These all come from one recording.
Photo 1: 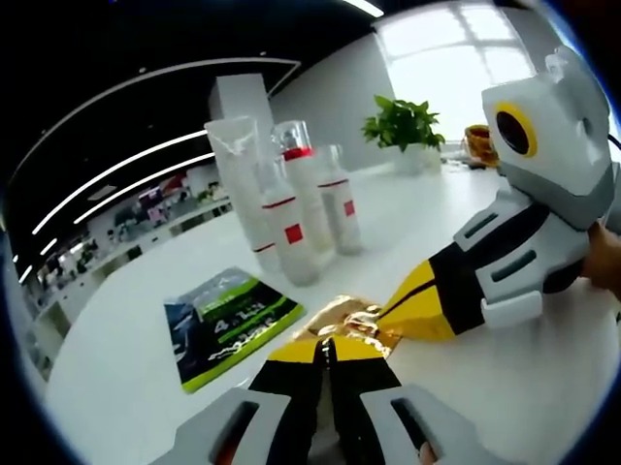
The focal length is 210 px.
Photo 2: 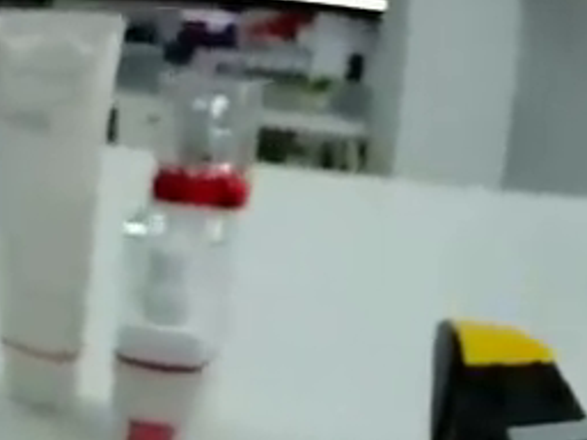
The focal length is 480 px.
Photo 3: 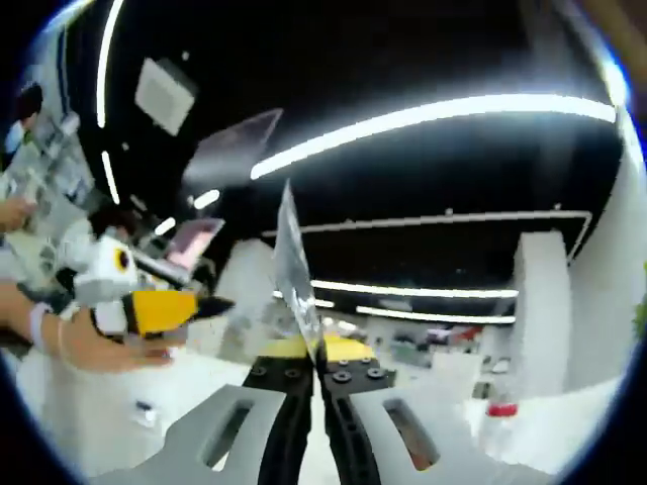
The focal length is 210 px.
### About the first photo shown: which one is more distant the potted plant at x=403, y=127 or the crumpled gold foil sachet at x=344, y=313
The potted plant is farther.

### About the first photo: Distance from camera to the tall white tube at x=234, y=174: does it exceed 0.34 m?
no

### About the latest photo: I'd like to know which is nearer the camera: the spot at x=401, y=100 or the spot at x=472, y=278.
That's the spot at x=401, y=100.

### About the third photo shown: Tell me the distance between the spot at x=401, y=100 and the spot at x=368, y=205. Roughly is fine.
My estimate is 1.69 m.

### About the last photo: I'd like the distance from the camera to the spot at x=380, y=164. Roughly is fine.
The spot at x=380, y=164 sits about 2.37 m away.

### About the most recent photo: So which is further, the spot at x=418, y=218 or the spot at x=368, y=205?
The spot at x=368, y=205 is further away.

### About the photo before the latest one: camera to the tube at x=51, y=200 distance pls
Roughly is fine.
Roughly 0.18 m from the viewpoint.

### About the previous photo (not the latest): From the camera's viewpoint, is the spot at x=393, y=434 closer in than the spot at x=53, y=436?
no

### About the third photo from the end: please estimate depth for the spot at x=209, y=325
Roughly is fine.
Depth: 0.16 m.

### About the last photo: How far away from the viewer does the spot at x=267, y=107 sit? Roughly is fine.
That's 2.06 m.

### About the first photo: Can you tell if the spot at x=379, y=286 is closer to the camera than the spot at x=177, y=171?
yes

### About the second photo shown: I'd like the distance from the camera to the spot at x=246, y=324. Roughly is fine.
The spot at x=246, y=324 sits about 0.35 m away.

